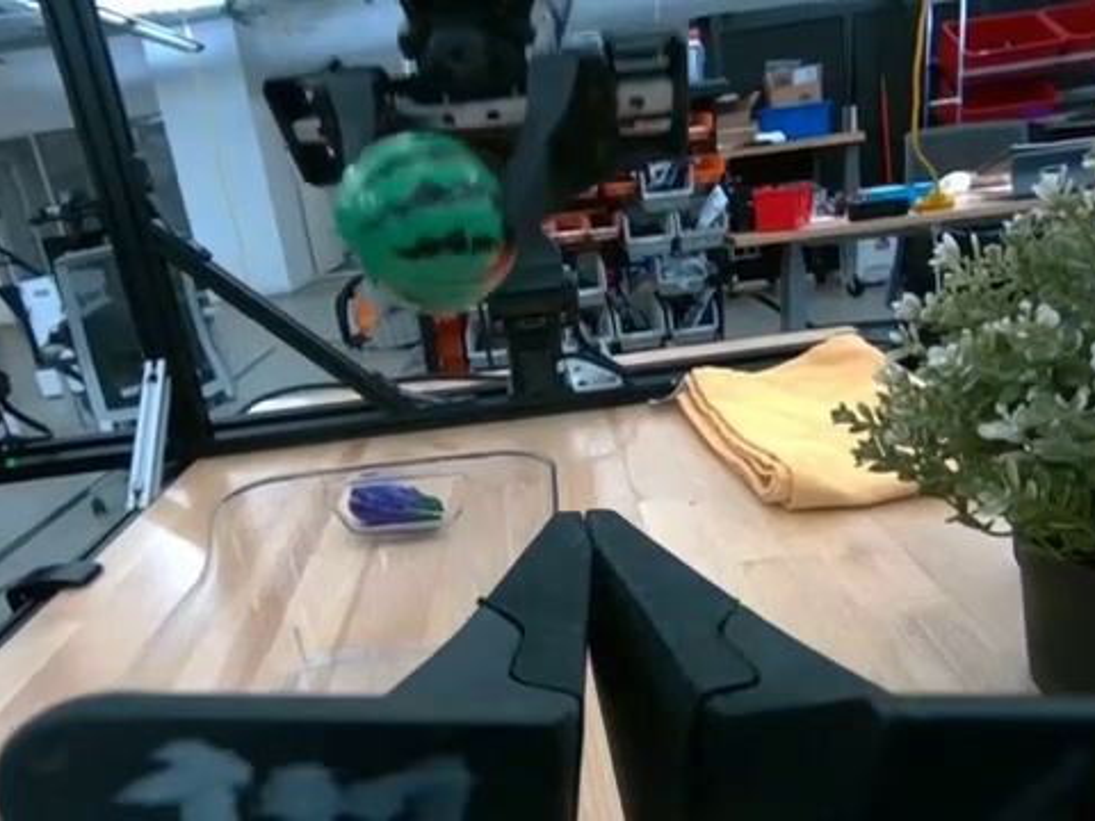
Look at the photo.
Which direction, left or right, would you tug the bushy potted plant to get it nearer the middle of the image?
left
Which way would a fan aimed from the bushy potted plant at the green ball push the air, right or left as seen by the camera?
left
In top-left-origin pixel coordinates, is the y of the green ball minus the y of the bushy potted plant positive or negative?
negative
